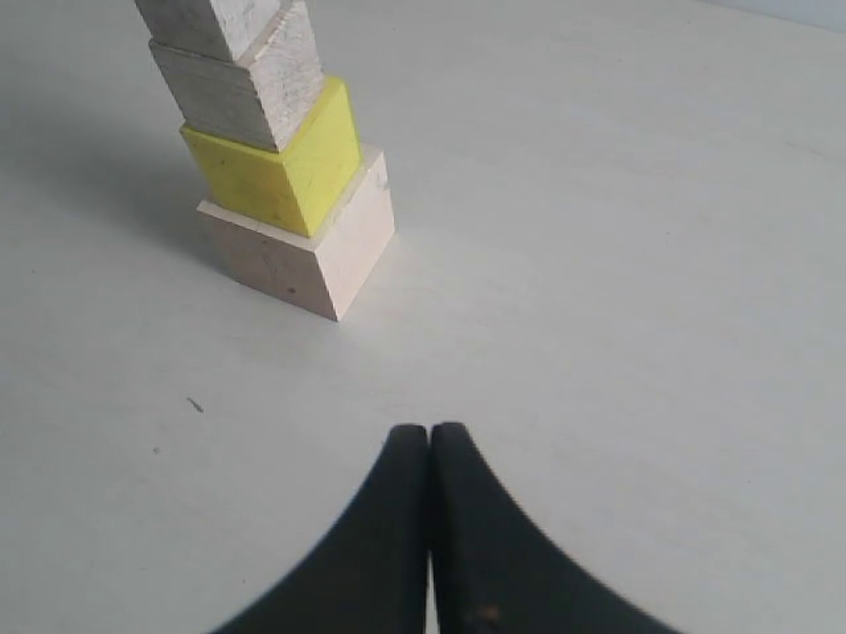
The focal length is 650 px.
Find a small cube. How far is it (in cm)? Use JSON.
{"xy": [319, 274], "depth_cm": 36.7}
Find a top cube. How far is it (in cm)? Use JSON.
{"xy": [218, 29], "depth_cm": 25.2}
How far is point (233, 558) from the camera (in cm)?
34.6
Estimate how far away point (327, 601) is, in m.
0.066
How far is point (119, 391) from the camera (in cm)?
40.0
